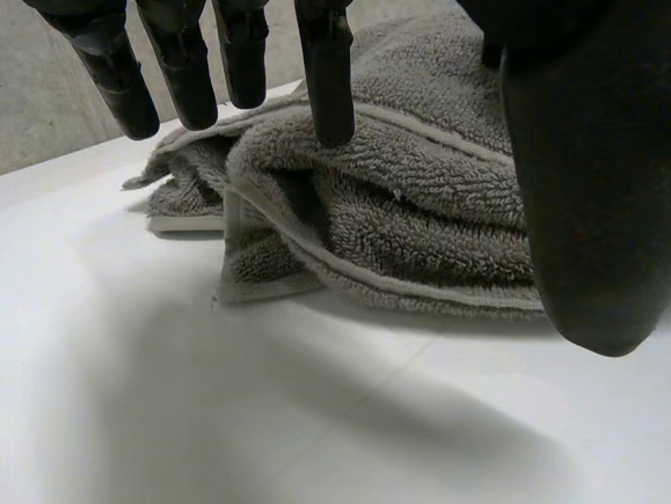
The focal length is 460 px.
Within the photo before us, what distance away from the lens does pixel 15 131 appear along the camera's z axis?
50.2cm

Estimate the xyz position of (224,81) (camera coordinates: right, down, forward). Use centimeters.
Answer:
(-15.9, -24.3, 64.6)

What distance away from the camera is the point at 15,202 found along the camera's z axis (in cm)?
42.6

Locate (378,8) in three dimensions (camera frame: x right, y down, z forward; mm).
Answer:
(76, -430, 800)

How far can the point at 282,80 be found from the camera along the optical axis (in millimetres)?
711

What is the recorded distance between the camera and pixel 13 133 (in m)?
0.501

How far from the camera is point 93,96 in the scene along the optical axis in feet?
1.783

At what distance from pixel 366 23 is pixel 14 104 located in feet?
1.828

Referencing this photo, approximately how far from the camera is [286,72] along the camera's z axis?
2.336ft

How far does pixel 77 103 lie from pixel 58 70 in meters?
0.039

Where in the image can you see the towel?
(424, 213)

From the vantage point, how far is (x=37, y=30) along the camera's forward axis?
490mm

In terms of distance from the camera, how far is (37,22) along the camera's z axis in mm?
488
